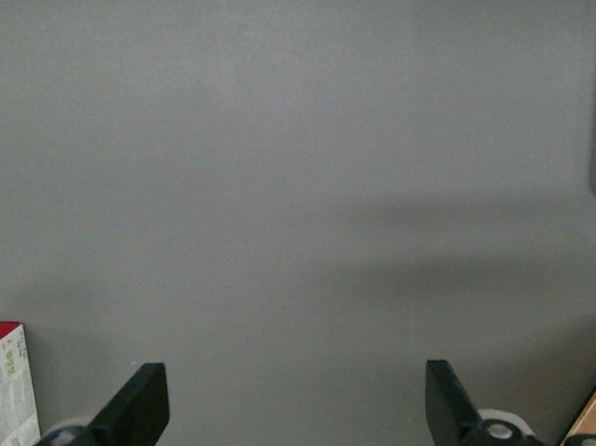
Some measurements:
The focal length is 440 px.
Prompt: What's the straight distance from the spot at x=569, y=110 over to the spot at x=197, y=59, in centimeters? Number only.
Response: 42.7

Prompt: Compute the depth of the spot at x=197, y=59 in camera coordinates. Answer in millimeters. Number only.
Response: 507

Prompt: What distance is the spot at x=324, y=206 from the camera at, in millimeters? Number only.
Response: 538

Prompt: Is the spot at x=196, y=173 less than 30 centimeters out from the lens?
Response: No

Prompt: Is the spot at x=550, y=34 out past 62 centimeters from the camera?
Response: No

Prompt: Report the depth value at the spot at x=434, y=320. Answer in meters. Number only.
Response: 0.564

